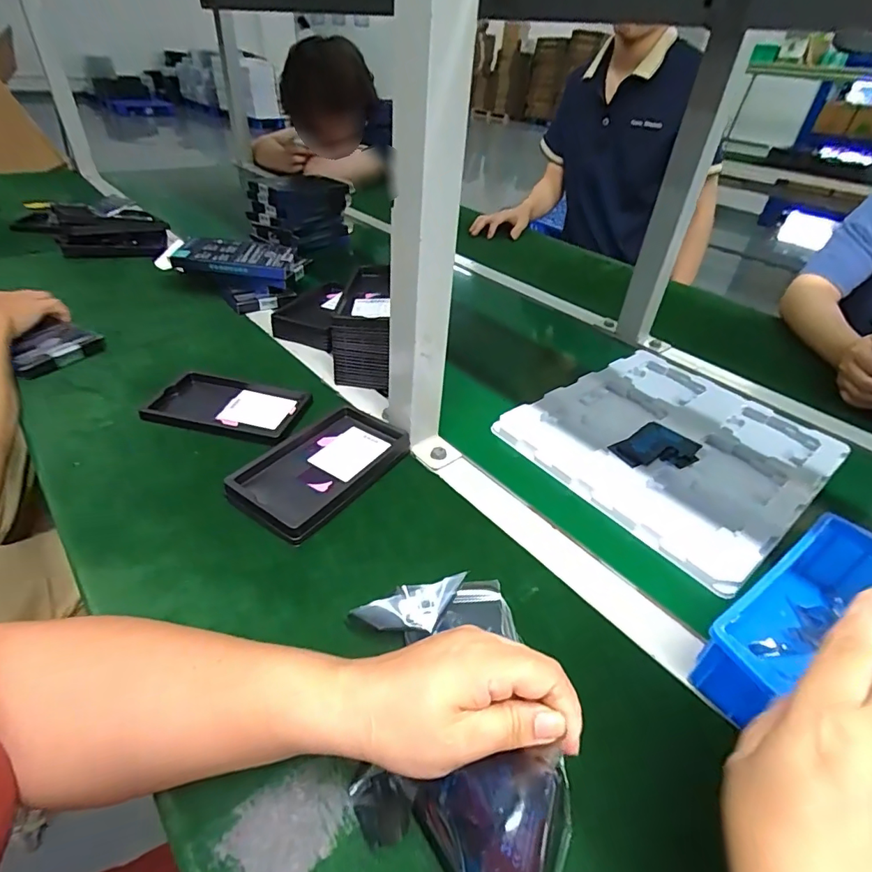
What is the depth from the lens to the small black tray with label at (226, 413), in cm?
54.2
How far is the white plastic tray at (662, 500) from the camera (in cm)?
55.7
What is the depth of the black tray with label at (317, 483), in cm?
46.7
